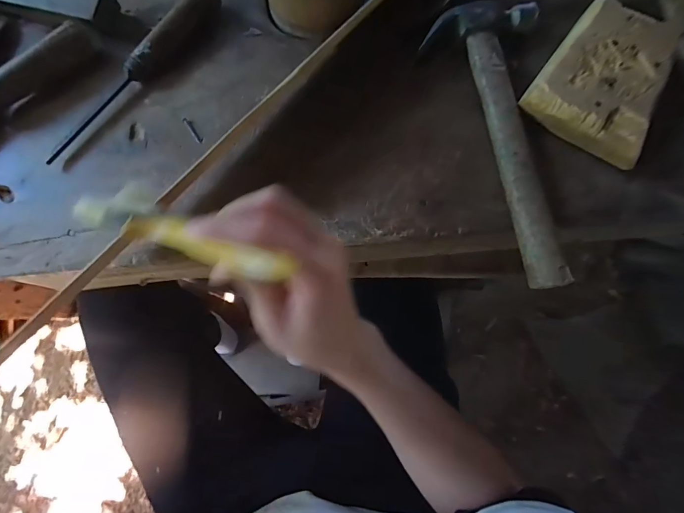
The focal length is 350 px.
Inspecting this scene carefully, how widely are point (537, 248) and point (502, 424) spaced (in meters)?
0.911

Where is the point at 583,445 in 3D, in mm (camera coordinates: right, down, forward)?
(605, 474, 945)

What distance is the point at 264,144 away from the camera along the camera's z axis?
33.4 centimetres

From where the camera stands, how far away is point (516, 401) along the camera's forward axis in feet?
3.382

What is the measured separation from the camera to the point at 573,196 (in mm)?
339

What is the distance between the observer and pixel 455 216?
33.6 centimetres

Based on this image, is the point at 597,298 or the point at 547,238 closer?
the point at 547,238

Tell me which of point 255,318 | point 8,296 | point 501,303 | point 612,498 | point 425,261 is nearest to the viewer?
point 255,318

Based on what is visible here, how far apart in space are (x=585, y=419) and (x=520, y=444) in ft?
0.568

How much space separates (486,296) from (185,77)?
0.916 metres

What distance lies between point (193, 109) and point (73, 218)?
0.158m

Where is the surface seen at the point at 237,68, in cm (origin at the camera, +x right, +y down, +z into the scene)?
(-11.1, -19.9, 36.4)

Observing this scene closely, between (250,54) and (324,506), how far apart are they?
506 mm

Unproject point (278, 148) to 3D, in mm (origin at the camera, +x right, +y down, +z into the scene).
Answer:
(-62, -105, 335)

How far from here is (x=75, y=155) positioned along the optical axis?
1.103 ft

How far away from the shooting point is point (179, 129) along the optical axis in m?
0.347

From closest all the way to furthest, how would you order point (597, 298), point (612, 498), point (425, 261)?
point (425, 261)
point (612, 498)
point (597, 298)

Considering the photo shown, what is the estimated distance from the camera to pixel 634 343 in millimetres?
979

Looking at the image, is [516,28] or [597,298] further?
[597,298]

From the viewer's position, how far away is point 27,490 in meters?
1.005

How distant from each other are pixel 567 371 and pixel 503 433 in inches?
9.65

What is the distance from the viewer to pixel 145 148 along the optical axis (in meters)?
0.343

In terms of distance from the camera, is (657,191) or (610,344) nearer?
(657,191)
